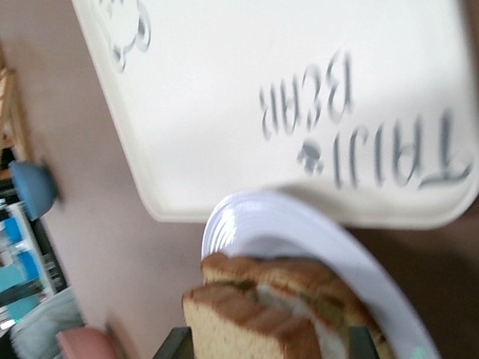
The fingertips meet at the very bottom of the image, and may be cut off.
Prompt: The plate at x=254, y=223 left of the gripper?
Response: yes

Prompt: Which way in the onboard image, up or down, gets the tool pointing at the plate at x=254, y=223? Use a full sentence.
Response: As shown by the wrist cam, the gripper reaches the plate at x=254, y=223 in aim by moving up.

Prompt: How far should I advance the hand so its fingertips are level with the plate at x=254, y=223? Use a full sentence.
Response: The approach-axis offset between the TCP and the plate at x=254, y=223 is 3.8 inches.

